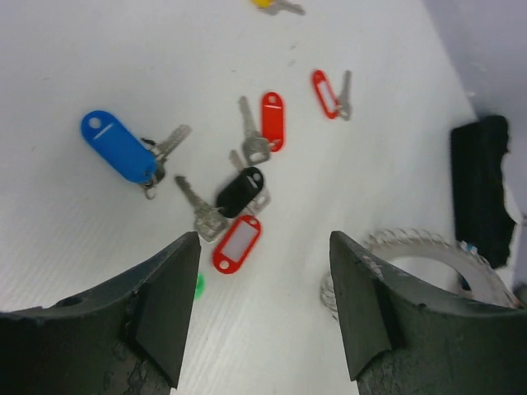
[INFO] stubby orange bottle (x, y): Not found.
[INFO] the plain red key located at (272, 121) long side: 1.9 inches.
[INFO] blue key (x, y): (119, 147)
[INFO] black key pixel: (240, 192)
